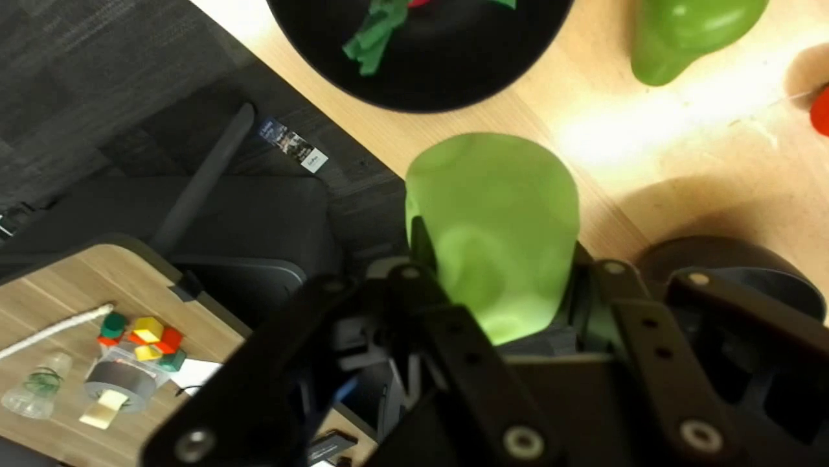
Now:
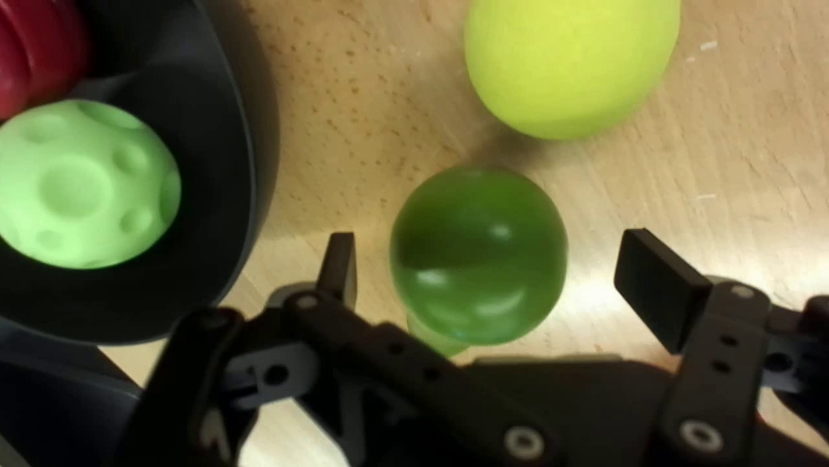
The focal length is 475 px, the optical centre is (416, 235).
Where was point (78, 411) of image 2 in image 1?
[243, 292]
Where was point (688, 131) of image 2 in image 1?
out of view
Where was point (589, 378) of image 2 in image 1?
on the gripper
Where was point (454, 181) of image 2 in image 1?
out of view
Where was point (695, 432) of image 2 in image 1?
on the gripper
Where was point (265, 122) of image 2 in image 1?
out of view
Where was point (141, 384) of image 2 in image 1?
[411, 184]
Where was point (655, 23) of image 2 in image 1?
out of view
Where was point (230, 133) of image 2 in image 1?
out of view
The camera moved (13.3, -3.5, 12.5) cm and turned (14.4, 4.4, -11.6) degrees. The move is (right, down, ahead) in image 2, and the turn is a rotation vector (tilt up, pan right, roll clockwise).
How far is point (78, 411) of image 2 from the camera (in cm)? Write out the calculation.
Match in image 1: (243, 292)
Lens distortion: small
Without the rotation = (243, 292) rotated by (-14.4, -4.4, 11.6) degrees = (168, 378)
Shift in x = 168 - 78 = 90 px
Pixels from centre = 168 - 416 = -248 px
Depth = (focal length * move right - pixels from centre * move ahead) / shift = (475 * 13.3 - (-248) * 12.5) / 90 = (6317.5 - (-3100)) / 90 = 9417.5 / 90 = 104.6 cm
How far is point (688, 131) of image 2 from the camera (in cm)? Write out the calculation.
Match in image 1: out of view, so can't triangulate
Depth: about 17.7 cm
